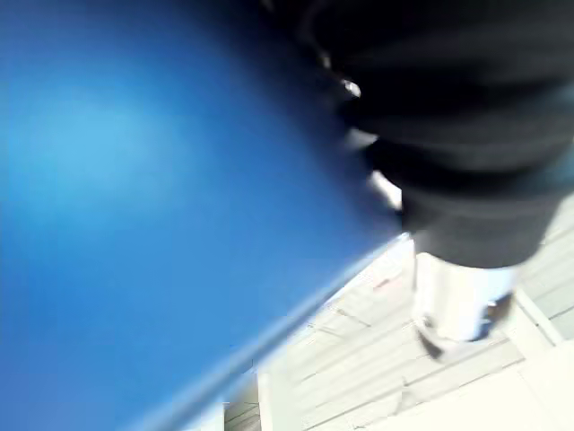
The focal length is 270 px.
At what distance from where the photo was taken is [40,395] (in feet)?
0.198

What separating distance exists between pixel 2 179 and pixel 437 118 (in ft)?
0.341

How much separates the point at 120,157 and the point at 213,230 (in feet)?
0.101

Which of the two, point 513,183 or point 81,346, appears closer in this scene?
point 81,346

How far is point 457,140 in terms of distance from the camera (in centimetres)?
9.0

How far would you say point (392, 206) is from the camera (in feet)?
0.302

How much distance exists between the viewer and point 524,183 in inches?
4.10

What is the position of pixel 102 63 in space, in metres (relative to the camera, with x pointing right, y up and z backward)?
(-0.050, 0.042, -0.071)

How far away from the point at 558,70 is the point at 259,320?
0.113 meters

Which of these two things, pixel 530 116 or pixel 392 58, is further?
pixel 530 116

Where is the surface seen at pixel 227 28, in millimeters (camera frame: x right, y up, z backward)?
(-16, 45, -63)

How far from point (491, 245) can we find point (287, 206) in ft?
0.426

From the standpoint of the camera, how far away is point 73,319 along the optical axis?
0.212ft

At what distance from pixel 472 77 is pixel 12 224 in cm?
12.7

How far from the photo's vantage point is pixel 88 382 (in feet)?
0.213

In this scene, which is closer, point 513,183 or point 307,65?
point 307,65

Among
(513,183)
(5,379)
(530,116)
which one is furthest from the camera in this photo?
(513,183)

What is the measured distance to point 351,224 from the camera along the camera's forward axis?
91 mm

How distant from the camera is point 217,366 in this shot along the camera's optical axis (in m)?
0.080

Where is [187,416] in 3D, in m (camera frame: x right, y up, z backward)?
(-0.030, -0.054, -0.076)

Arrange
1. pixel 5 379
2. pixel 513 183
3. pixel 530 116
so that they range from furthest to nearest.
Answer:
pixel 513 183 → pixel 530 116 → pixel 5 379

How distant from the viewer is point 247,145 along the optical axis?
0.206 feet

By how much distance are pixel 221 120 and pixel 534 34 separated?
84 mm
